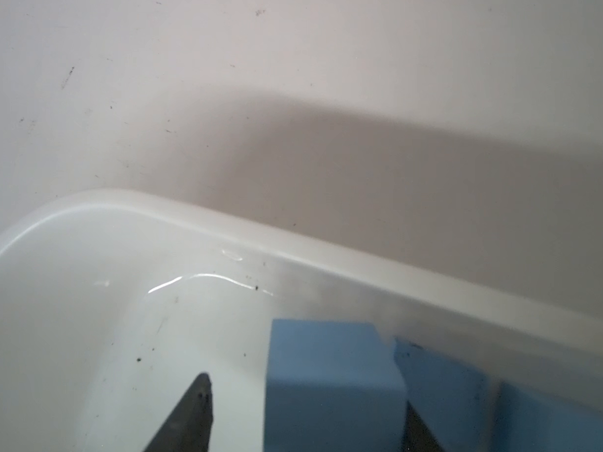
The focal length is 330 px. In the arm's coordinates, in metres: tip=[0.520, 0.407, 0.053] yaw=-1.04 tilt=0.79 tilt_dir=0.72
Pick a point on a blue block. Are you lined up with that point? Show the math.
Blue block: at (333, 396)
Going straight down, the gripper lands at: (293, 390)
Gap right in the picture ≈ 0.013 m
Gap up in the picture ≈ 0.005 m
Picture right, in the arm's axes = (cos(yaw), sin(yaw)) = (cos(-1.04), sin(-1.04)) = (0.506, -0.862)
Picture up, in the arm's axes = (-sin(yaw), cos(yaw)) = (0.862, 0.506)
Move = gap right × picture right + gap up × picture up = 0.013 × (0.506, -0.862) + 0.005 × (0.862, 0.506) = (0.011, -0.009) m
New position = tip + move = (0.520, 0.407) + (0.011, -0.009) = (0.531, 0.398) m
Distance to move = √(0.011² + (-0.009)²) = 0.014 m
Lined up (within 0.02 m)? 0.014 < 0.02, so yes
